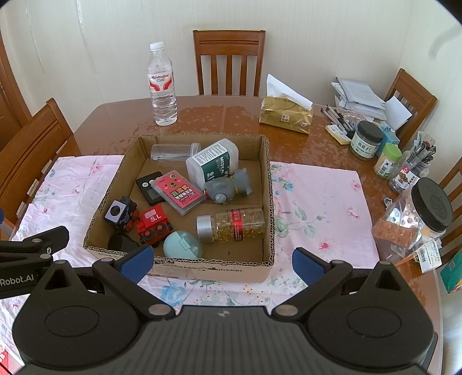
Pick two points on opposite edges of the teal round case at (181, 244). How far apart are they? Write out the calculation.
Physical size: about 5.3 cm
Edge pixels: (163, 243), (200, 246)
Size in the image = sqrt((200 - 163)^2 + (246 - 243)^2) = 37 px
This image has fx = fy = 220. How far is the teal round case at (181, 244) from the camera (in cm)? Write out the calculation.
Distance = focal length * physical size / size in the image = 220 * 5.3 / 37 = 31.5 cm
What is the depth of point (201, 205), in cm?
35.2
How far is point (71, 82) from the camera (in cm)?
110.7
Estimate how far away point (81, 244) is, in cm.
31.9
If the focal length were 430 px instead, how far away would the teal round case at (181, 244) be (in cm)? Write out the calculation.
Distance = focal length * physical size / size in the image = 430 * 5.3 / 37 = 61.6 cm
